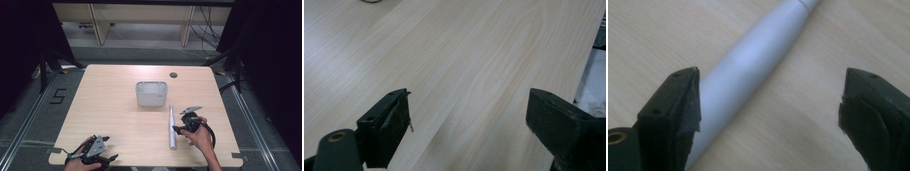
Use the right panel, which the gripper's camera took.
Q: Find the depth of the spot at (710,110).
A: Around 5.3 inches
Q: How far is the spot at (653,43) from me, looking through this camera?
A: Around 6.3 inches
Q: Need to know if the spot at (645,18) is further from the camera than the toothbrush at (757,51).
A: Yes
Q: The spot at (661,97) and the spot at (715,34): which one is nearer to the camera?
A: The spot at (661,97)
